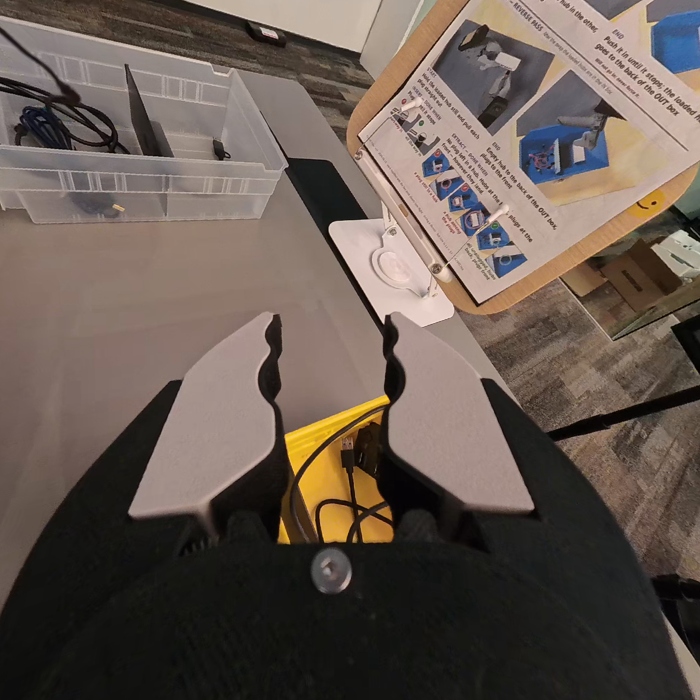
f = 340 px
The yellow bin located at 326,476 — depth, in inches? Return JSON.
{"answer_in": 14.3}
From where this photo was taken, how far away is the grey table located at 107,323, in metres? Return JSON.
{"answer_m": 0.338}
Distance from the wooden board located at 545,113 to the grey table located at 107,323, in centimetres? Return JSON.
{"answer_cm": 48.7}
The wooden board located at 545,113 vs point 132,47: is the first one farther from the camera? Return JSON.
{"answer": false}
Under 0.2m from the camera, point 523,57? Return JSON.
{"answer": false}
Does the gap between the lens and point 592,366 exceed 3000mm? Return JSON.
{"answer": false}
